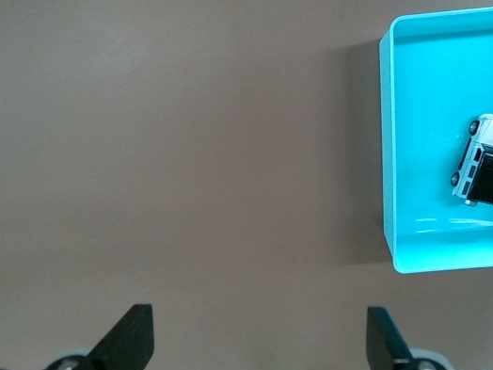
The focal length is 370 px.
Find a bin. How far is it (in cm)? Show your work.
Pixel: (390, 143)
Edge pixels: (481, 8), (488, 266)
Apparent size = sqrt((488 - 481)^2 + (266 - 8)^2) = 258 px
Actual size ≈ 31.7 cm
Distance = focal length * actual size / apparent size = 370 * 31.7 / 258 = 45.5 cm
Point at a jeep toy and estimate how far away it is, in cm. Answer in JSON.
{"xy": [484, 171], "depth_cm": 49.6}
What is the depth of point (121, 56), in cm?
51.8
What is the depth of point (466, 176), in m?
0.516
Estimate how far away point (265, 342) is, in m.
0.631
